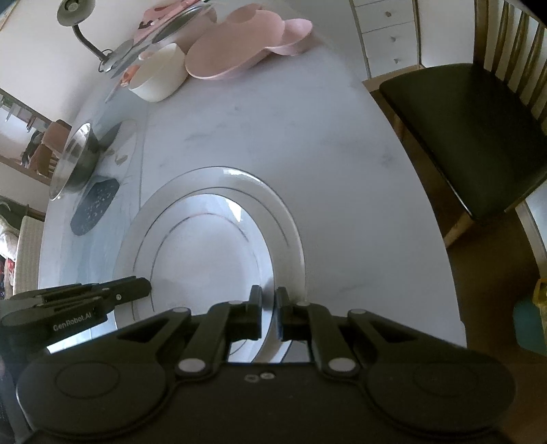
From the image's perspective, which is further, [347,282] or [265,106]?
[265,106]

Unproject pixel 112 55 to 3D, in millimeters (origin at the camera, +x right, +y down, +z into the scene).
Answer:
(-650, -740, 714)

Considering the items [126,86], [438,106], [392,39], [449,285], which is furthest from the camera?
[392,39]

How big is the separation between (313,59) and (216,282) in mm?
278

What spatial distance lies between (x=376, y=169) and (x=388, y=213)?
0.040 meters

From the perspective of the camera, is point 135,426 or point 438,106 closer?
point 135,426

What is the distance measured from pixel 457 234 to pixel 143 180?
0.761 metres

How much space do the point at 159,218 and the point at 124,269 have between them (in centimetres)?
6.3

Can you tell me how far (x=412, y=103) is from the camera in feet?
1.652

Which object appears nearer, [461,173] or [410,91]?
[461,173]

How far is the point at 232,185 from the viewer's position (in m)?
0.186

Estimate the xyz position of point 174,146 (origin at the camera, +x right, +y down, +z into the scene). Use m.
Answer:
(-0.127, -0.116, 0.313)

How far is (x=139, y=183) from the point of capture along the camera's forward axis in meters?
0.325

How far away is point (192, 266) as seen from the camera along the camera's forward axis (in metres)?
0.195

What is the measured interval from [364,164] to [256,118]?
0.134m

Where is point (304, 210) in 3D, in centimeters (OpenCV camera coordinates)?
(3.0, -1.8, 21.0)

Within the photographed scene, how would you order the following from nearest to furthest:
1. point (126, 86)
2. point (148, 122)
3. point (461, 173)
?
point (148, 122) → point (461, 173) → point (126, 86)

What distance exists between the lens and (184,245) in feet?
0.663

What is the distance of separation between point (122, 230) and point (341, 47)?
1.052 m

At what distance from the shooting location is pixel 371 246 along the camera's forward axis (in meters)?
0.179

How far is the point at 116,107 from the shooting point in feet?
1.600

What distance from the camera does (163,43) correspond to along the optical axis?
0.339 metres

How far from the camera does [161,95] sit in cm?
35.3
